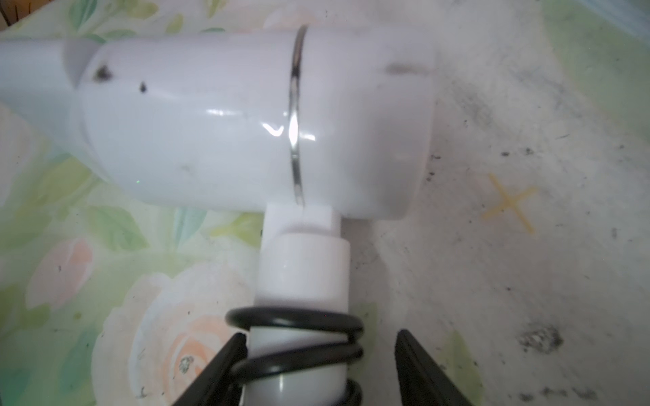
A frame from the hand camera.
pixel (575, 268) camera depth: 103mm
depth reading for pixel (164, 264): 117mm
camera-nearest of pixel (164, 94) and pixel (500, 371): pixel (164, 94)
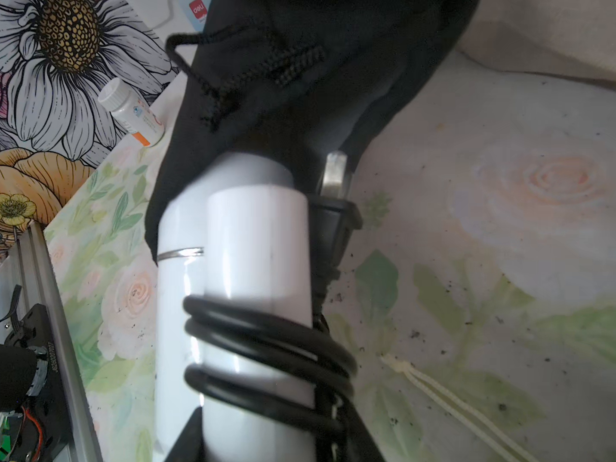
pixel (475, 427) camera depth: 159mm
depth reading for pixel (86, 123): 446mm
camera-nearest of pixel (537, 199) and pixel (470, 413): pixel (470, 413)
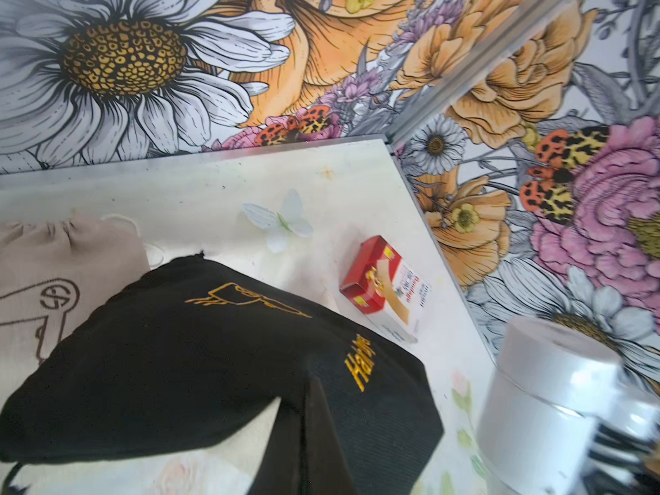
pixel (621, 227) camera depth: 495mm
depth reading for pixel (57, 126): 261mm
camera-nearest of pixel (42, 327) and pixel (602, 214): pixel (42, 327)
